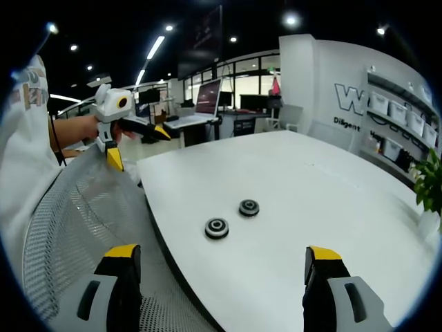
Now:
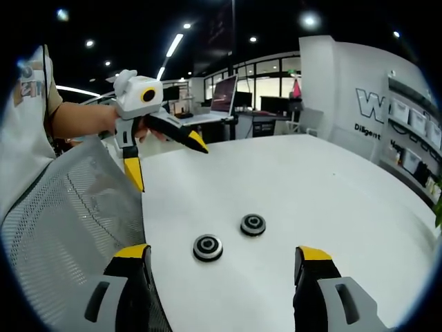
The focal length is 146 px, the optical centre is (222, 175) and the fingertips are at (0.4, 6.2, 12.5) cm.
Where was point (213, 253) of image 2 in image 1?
[222, 231]
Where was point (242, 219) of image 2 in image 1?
[239, 204]
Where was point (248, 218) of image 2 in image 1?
[244, 202]
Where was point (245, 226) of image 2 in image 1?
[243, 208]
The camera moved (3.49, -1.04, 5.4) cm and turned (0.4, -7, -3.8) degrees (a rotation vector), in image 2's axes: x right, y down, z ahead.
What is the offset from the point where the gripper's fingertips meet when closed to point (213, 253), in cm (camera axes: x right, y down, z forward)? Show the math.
Match in image 1: (222, 231)
Lens distortion: small
With the camera's turn undone = (222, 231) rotated by (-0.4, 7, 3.8) degrees = (236, 233)
Shift in x = 236 - 213 = 23 px
Pixels from centre = 236 - 222 = 14 px
Depth = (focal length · move right - pixels from centre · move ahead) / shift = (146 · 3.49 - 14 · 5.4) / 23 = (509.54 - 75.6) / 23 = 433.94 / 23 = 18.9 cm
Right of the camera ≈ -1.3 cm
Down from the camera ≈ 11.1 cm
From the fingertips = (right, down, depth) - fingertips = (-1.3, 11.1, 18.9) - (0.4, 6.2, 12.5) = (-1.7, 4.9, 6.4) cm
Between the fingers? no
